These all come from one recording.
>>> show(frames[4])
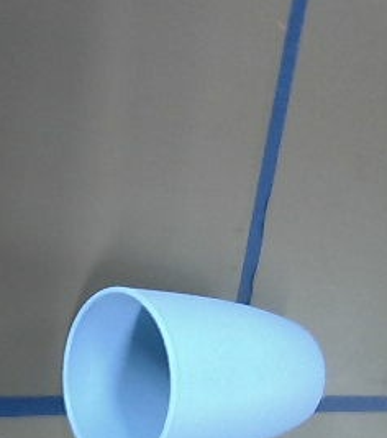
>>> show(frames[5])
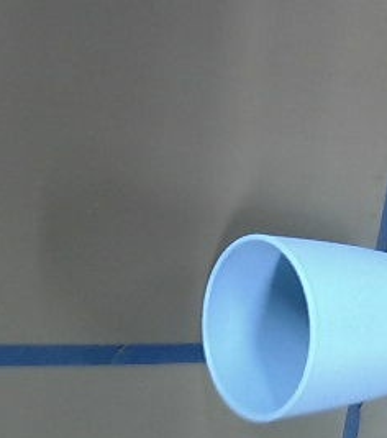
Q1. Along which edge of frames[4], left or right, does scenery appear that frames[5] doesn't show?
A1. right

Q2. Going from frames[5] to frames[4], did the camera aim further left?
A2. no

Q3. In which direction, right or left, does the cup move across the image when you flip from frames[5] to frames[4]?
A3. left

